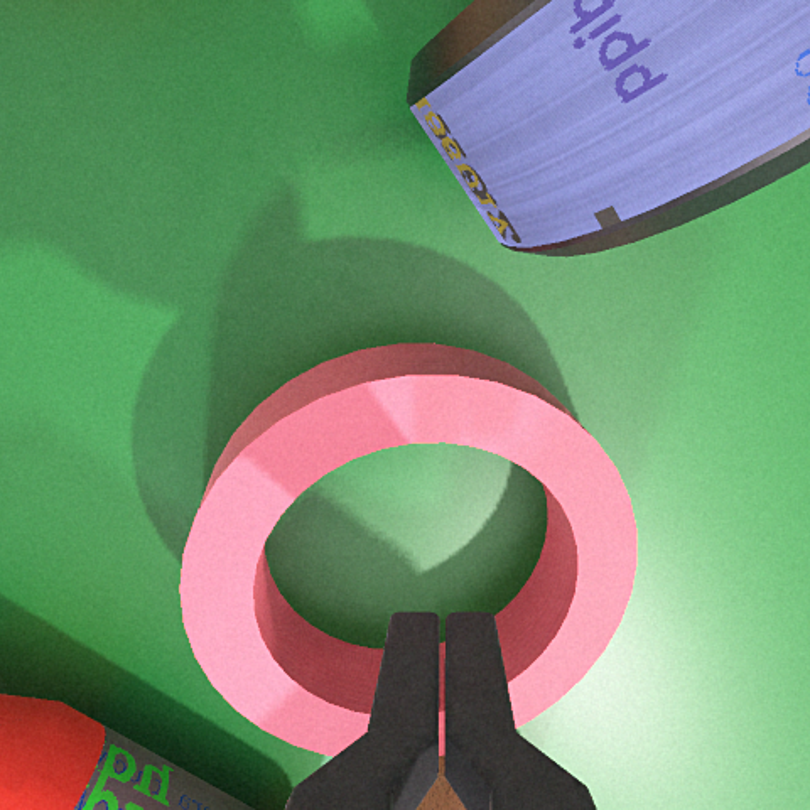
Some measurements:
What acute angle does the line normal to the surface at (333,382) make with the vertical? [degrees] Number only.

90

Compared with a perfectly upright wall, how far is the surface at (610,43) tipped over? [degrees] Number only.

51

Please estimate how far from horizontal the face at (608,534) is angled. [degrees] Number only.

0

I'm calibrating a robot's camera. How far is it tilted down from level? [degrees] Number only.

68

